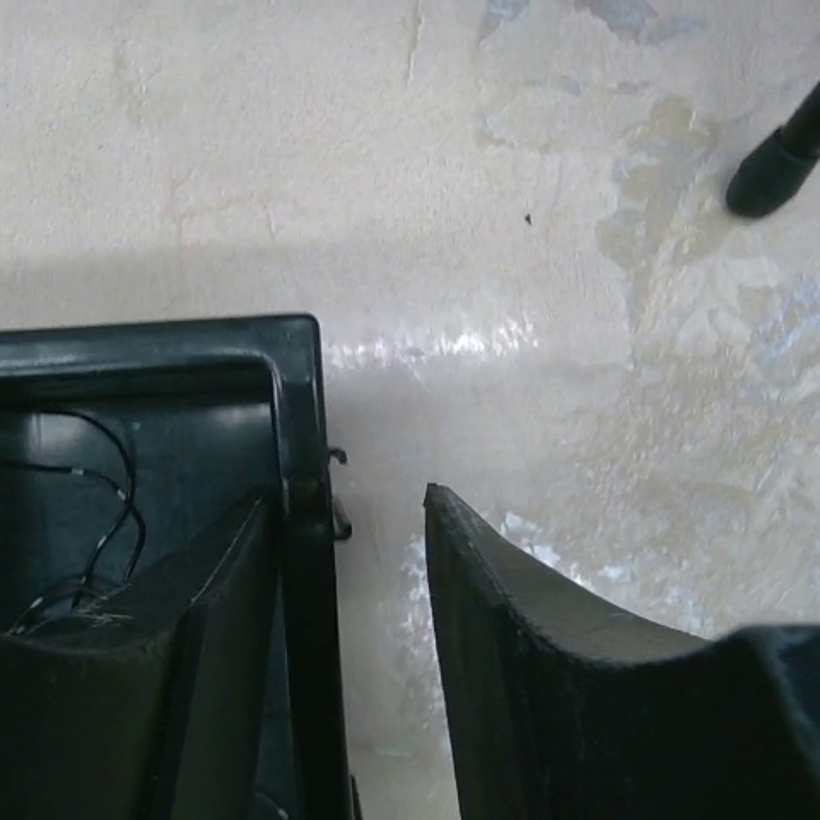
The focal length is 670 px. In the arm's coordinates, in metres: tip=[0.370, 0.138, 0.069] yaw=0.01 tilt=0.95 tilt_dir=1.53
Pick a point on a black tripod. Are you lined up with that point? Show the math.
Black tripod: pixel (776, 169)
Where the gripper would land if lowered vertically: (342, 491)
Error right in the picture ≈ 0.126 m
Error up in the picture ≈ 0.095 m
Picture right, in the arm's axes = (cos(yaw), sin(yaw)) = (cos(0.01), sin(0.01)) = (1.000, 0.010)
Picture up, in the arm's axes = (-sin(yaw), cos(yaw)) = (-0.010, 1.000)
Move = error right · picture right + error up · picture up = 0.126 · (1.000, 0.010) + 0.095 · (-0.010, 1.000) = (0.125, 0.096) m
Goal = tip + move = (0.370, 0.138) + (0.125, 0.096) = (0.495, 0.234) m
Length of the move = √(0.125² + 0.096²) = 0.158 m
Lined up (within 0.02 m)? 0.158 ≥ 0.02, so no
